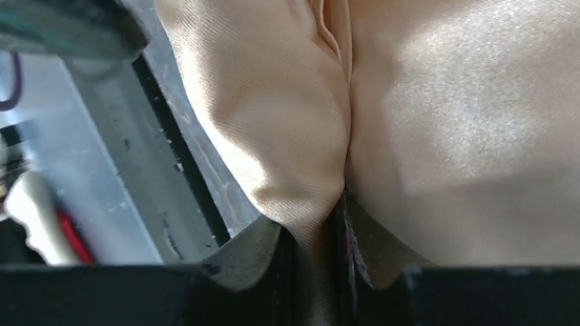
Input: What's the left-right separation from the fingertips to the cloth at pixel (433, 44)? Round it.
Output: Right 3 cm
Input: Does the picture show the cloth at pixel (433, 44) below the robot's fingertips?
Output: No
